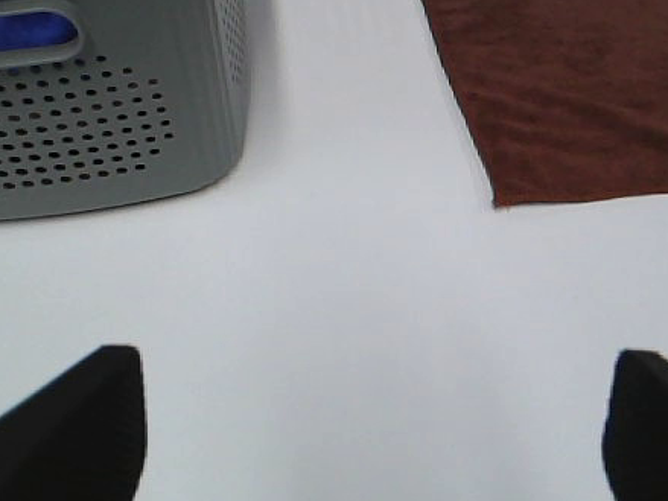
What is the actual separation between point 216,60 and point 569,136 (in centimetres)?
24.1

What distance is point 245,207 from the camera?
18.53 inches

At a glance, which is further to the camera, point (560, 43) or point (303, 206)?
point (560, 43)

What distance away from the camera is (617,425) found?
0.12 meters

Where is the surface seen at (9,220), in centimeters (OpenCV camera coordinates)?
(-19.5, -1.9, 47.1)

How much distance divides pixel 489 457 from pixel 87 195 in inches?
10.75

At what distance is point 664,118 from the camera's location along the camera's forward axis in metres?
0.50

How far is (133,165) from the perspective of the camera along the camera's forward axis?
1.449ft

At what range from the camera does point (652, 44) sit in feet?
1.81

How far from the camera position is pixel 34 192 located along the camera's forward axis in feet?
1.47

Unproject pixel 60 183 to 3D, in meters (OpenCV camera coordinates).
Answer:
(-0.157, -0.039, 0.444)

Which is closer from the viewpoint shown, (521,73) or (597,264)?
(597,264)

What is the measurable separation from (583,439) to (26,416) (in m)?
0.33

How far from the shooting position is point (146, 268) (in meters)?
0.45

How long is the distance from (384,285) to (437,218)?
0.197 feet

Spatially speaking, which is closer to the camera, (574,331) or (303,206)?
(574,331)

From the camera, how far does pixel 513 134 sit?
500 mm

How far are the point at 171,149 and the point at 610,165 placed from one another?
27.8 centimetres

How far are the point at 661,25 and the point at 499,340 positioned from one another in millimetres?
320

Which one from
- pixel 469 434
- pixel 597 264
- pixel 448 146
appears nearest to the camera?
pixel 469 434

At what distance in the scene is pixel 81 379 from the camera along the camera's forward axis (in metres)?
0.10

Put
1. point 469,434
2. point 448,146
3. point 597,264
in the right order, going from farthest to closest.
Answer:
1. point 448,146
2. point 597,264
3. point 469,434

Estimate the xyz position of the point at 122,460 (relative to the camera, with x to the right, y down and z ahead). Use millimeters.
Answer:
(-30, 30, 114)
